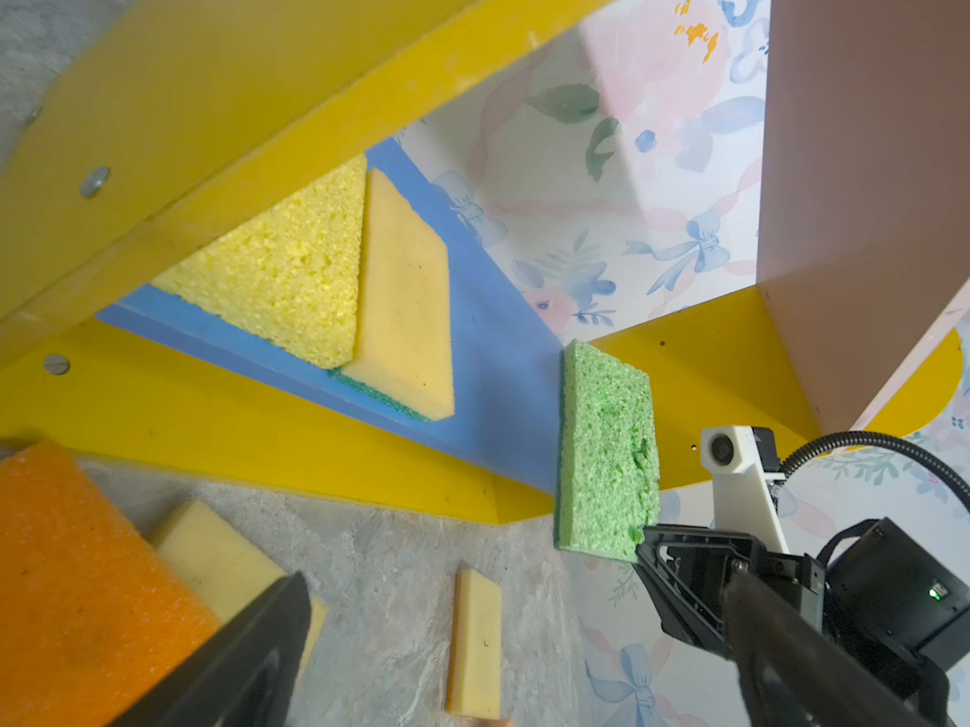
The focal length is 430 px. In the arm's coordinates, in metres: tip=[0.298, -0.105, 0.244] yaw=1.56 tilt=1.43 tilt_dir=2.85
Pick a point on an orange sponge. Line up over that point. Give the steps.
Orange sponge: pixel (54, 618)
Going straight down, the gripper lands at: (5, 695)
Gap right in the image: about 0.001 m
Gap up in the image: about 0.023 m
Image right, in the arm's axes = (cos(yaw), sin(yaw)) = (cos(1.56), sin(1.56)) = (0.011, 1.000)
Image up, in the arm's axes = (-sin(yaw), cos(yaw)) = (-1.000, 0.011)
Move = gap right * image right + gap up * image up = 0.001 * (0.011, 1.000) + 0.023 * (-1.000, 0.011) = (-0.023, 0.001) m
Target = tip + move = (0.298, -0.105) + (-0.023, 0.001) = (0.275, -0.104) m
Length of the move = sqrt((-0.023)^2 + 0.001^2) = 0.023 m
Lined up before the move (within 0.02 m)? 0.023 >= 0.02, so no
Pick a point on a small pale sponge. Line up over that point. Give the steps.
Small pale sponge: pixel (476, 609)
Going straight down, the gripper lands at: (5, 695)
Gap right in the image: about 0.340 m
Gap up in the image: about 0.116 m
Image right, in the arm's axes = (cos(yaw), sin(yaw)) = (cos(1.56), sin(1.56)) = (0.011, 1.000)
Image up, in the arm's axes = (-sin(yaw), cos(yaw)) = (-1.000, 0.011)
Move = gap right * image right + gap up * image up = 0.340 * (0.011, 1.000) + 0.116 * (-1.000, 0.011) = (-0.112, 0.341) m
Target = tip + move = (0.298, -0.105) + (-0.112, 0.341) = (0.186, 0.236) m
Length of the move = sqrt((-0.112)^2 + 0.341^2) = 0.359 m
Lined up before the move (within 0.02 m)? 0.359 >= 0.02, so no
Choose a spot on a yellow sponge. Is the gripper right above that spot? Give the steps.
Yellow sponge: pixel (403, 348)
Going straight down, the gripper lands at: (5, 695)
Gap right in the image: about 0.018 m
Gap up in the image: about 0.120 m
Image right, in the arm's axes = (cos(yaw), sin(yaw)) = (cos(1.56), sin(1.56)) = (0.011, 1.000)
Image up, in the arm's axes = (-sin(yaw), cos(yaw)) = (-1.000, 0.011)
Move = gap right * image right + gap up * image up = 0.018 * (0.011, 1.000) + 0.120 * (-1.000, 0.011) = (-0.120, 0.019) m
Target = tip + move = (0.298, -0.105) + (-0.120, 0.019) = (0.178, -0.086) m
Length of the move = sqrt((-0.120)^2 + 0.019^2) = 0.121 m
Lined up (within 0.02 m)? 0.121 >= 0.02, so no
